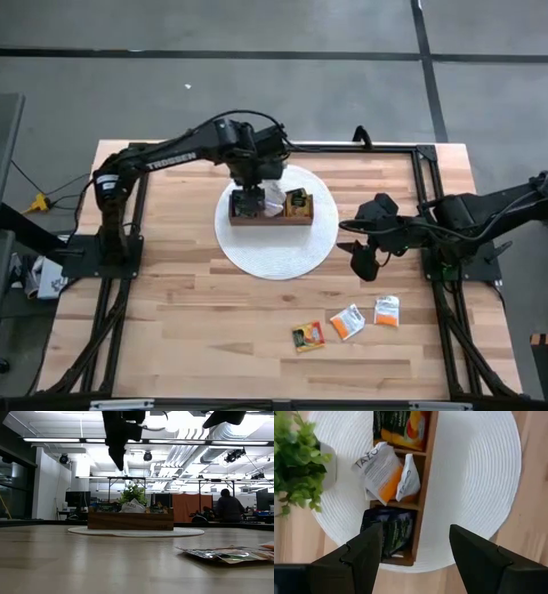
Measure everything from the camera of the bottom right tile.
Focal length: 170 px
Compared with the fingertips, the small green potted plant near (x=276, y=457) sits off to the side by 12.4 centimeters to the left.
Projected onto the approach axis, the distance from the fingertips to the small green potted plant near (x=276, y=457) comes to 5.3 centimeters.
